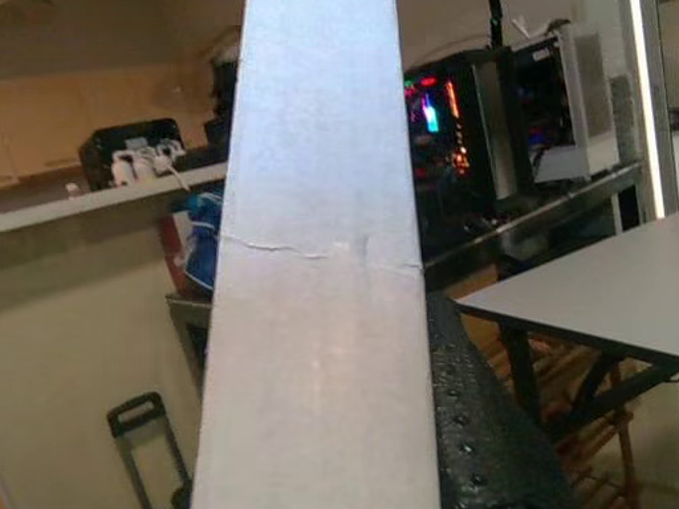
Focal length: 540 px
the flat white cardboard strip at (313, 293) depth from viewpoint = 6 centimetres
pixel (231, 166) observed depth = 7 centimetres
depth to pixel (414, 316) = 6 centimetres
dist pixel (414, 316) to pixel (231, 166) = 3 centimetres
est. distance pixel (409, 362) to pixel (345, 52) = 4 centimetres
